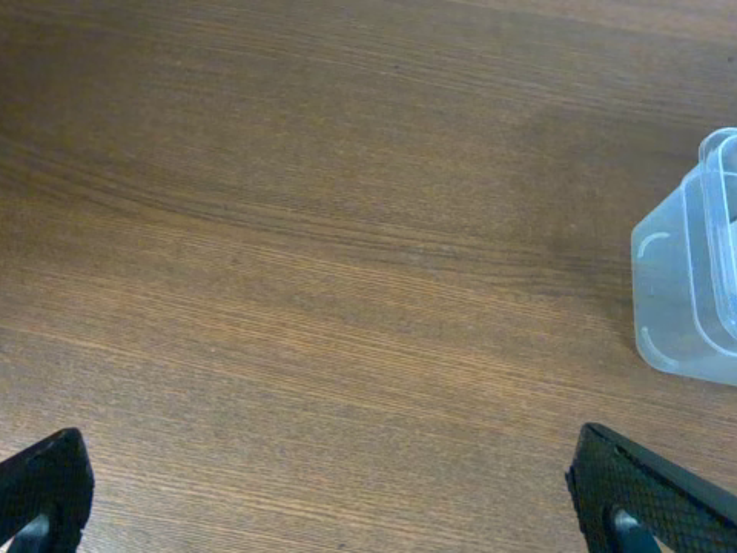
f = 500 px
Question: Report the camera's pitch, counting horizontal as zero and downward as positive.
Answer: 67°

